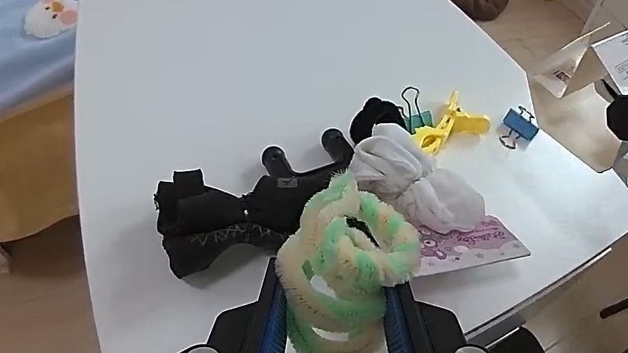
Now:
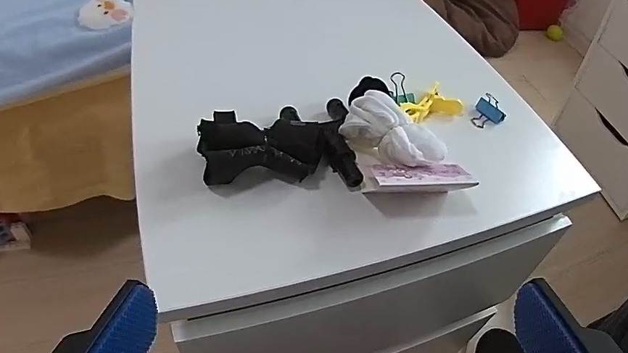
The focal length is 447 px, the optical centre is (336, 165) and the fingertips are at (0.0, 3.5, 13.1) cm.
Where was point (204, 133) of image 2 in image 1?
[163, 207]
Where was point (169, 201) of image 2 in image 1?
[129, 296]
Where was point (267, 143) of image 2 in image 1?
[248, 220]
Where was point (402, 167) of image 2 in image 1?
[430, 236]
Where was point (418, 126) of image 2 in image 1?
[444, 169]
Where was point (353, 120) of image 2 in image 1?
[362, 172]
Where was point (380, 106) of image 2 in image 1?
[396, 149]
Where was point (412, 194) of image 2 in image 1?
[446, 275]
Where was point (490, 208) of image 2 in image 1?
[536, 265]
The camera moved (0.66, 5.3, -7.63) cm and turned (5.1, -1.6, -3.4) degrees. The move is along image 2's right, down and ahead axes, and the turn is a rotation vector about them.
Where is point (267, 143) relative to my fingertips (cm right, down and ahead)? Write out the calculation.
Match in image 1: (248, 220)
Lens distortion: small
Without the rotation = (248, 220) rotated by (-5.1, 1.6, 3.4) degrees = (255, 255)
Shift in y = 255 - 143 = 112 px
Pixels from centre = 255 - 165 = 90 px
Depth = (focal length * move down - pixels from centre * move ahead) / shift = (447 * 5.3 - 90 * (-7.63)) / 112 = (2369.1 - (-686.7)) / 112 = 3055.8 / 112 = 27.3 cm
Right of the camera = (x - centre x) * depth / focal length = (267 - 336) * 27.3 / 447 = -4.2 cm
Down from the camera = (y - centre y) * depth / focal length = (143 - 165) * 27.3 / 447 = -1.3 cm
Offset = (right, down, depth) - fingertips = (-4.2, -1.3, 27.3) - (0.0, 3.5, 13.1) = (-4.2, -4.8, 14.2) cm
Would the fingertips close on that exact spot? no
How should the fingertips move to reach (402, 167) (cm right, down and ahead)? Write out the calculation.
Match in image 1: (430, 236)
Lens distortion: small
Without the rotation = (430, 236) rotated by (-5.1, 1.6, 3.4) degrees = (439, 284)
Shift in y = 284 - 167 = 117 px
Pixels from centre = 284 - 165 = 119 px
Depth = (focal length * move down - pixels from centre * move ahead) / shift = (447 * 5.3 - 119 * (-7.63)) / 117 = (2369.1 - (-907.97)) / 117 = 3277.07 / 117 = 28.0 cm
Right of the camera = (x - centre x) * depth / focal length = (402 - 336) * 28.0 / 447 = 4.1 cm
Down from the camera = (y - centre y) * depth / focal length = (167 - 165) * 28.0 / 447 = 0.1 cm
Offset = (right, down, depth) - fingertips = (4.1, 0.1, 28.0) - (0.0, 3.5, 13.1) = (4.1, -3.4, 14.9) cm
Would the fingertips close on that exact spot? no
